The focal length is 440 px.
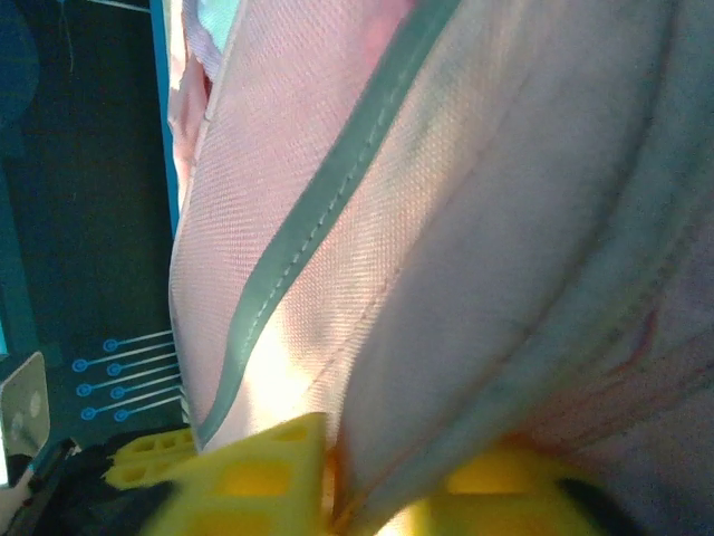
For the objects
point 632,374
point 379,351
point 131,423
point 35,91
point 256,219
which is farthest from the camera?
point 131,423

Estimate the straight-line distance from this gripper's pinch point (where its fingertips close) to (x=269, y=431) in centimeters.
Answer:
2.3

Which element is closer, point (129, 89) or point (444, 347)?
point (444, 347)

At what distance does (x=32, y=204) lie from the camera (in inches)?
20.08

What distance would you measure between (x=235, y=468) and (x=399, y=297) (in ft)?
0.137

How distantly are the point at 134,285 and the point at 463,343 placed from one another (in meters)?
0.624

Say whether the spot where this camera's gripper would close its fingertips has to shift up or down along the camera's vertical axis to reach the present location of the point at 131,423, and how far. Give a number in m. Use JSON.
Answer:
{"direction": "down", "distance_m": 0.188}

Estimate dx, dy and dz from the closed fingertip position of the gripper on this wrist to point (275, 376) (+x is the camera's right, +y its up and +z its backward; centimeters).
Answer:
(-2.7, 0.3, -3.9)

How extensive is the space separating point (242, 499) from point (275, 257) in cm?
7.6

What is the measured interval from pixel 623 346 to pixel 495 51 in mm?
48

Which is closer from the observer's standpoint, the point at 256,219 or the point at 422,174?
the point at 422,174

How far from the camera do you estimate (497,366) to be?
6.8 centimetres

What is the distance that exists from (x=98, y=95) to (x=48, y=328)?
29.8 cm

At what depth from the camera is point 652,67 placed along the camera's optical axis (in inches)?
2.14

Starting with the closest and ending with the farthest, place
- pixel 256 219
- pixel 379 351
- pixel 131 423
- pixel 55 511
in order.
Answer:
pixel 379 351, pixel 256 219, pixel 55 511, pixel 131 423

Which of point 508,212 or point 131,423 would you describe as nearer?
point 508,212

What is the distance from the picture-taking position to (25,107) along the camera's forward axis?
48.7 centimetres

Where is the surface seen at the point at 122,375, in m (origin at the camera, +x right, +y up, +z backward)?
(-0.336, -0.146, -0.615)

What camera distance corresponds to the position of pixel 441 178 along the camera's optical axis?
0.078m

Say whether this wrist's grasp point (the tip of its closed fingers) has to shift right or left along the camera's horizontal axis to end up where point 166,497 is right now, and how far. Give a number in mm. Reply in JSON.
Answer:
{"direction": "left", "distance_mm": 28}

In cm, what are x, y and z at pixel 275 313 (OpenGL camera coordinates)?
(-2.5, -1.2, -12.9)

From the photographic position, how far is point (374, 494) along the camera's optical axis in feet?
0.258

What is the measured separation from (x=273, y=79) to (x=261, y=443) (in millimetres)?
99

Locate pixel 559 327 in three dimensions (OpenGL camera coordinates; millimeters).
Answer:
(30, -8, -64)

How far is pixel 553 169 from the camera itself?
6.2 cm

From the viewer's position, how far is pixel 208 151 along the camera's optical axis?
0.159m

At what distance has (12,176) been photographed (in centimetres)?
49.3
